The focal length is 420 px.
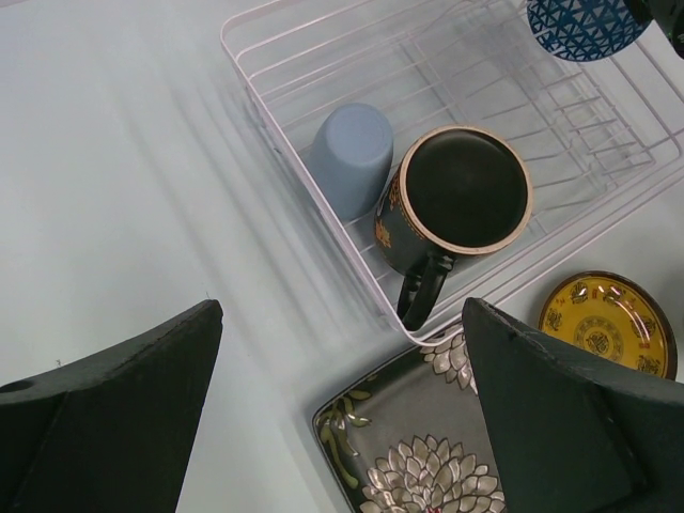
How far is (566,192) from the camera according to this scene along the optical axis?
1.524 ft

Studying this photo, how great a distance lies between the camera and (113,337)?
366 millimetres

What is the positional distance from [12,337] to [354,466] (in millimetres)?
314

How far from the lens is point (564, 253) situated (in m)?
0.45

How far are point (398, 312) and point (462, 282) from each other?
3.59 inches

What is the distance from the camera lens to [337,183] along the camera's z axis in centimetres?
33.1

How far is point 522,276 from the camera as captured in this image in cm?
43.2

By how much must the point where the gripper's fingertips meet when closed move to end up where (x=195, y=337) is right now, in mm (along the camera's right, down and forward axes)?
(-43, 6, -24)

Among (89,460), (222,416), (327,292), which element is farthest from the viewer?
(327,292)

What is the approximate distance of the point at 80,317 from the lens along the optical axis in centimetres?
36.6

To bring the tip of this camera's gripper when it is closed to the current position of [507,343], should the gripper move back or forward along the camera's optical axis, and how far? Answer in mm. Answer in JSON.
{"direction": "back", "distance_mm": 42}

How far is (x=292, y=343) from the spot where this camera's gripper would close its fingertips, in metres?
0.25

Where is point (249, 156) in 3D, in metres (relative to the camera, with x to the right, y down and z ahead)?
(-0.098, -0.105, 0.424)

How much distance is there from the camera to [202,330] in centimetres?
13.1

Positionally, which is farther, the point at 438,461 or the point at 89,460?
the point at 438,461

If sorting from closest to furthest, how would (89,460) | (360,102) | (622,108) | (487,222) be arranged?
(89,460), (487,222), (360,102), (622,108)

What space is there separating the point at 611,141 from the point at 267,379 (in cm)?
47.3

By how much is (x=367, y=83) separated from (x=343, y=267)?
0.21m

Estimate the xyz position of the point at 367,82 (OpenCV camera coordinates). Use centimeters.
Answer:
(2.4, -19.7, 46.3)

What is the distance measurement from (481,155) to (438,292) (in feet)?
0.35

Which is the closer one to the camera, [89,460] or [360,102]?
[89,460]

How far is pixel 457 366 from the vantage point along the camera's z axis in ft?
1.29

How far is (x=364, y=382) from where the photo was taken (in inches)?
14.49

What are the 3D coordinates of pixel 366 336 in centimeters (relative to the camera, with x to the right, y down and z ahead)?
(1.9, 7.2, 39.6)

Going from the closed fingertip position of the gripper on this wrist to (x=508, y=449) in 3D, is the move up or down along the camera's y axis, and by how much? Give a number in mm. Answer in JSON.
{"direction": "down", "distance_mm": 32}

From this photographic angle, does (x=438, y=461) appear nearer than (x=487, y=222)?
No

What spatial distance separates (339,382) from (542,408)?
30.8 centimetres
